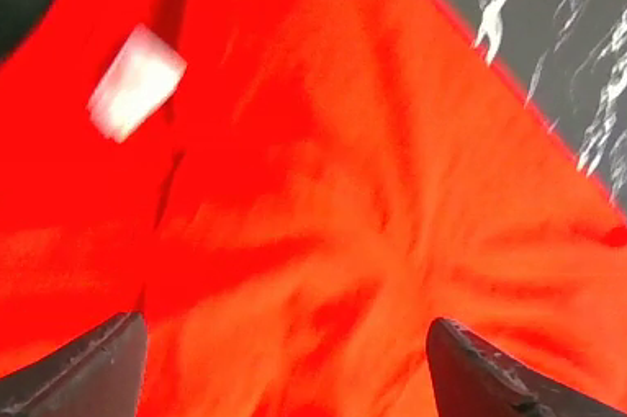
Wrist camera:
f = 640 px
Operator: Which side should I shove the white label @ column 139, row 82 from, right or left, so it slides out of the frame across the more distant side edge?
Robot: left
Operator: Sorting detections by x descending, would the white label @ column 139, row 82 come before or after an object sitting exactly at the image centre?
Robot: after
